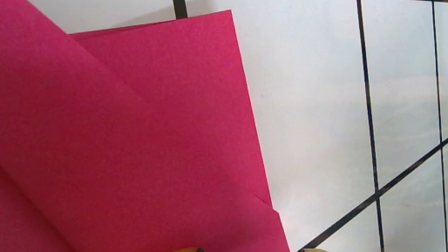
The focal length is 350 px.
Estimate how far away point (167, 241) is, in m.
0.087
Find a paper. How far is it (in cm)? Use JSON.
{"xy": [122, 132], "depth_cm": 7.8}
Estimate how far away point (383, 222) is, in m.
0.182
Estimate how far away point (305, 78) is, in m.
0.133
